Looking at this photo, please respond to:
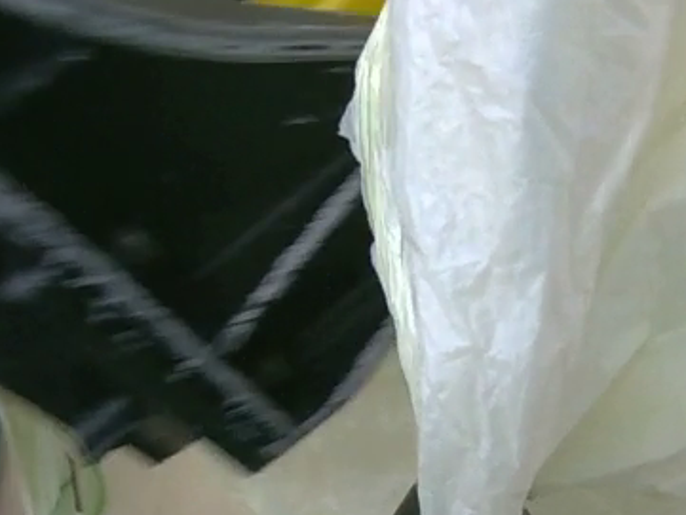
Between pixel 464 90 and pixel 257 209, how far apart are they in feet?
0.109

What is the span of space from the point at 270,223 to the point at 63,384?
3.7 centimetres

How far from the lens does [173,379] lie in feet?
0.390

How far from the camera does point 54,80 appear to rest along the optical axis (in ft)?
0.312

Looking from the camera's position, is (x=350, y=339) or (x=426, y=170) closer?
(x=426, y=170)

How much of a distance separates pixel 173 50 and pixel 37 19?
0.55 inches

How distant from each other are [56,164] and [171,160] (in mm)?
13

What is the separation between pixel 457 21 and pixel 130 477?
0.921 ft

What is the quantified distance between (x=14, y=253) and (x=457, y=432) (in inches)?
2.16

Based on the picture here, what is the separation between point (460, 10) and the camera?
0.099 meters

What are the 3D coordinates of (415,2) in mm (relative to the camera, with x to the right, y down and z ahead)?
(9, -30, 100)

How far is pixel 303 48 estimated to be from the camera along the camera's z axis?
4.29 inches

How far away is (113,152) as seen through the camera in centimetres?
10.2

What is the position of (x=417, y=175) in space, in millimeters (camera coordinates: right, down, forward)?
(9, -9, 97)

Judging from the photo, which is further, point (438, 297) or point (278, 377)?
point (278, 377)

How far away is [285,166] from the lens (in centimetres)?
11.4

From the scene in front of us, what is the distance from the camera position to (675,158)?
5.40 inches

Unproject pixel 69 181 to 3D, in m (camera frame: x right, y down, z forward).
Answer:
(-0.031, -0.008, 0.101)

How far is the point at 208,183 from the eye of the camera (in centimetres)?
11.0

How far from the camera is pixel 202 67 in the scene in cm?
10.2
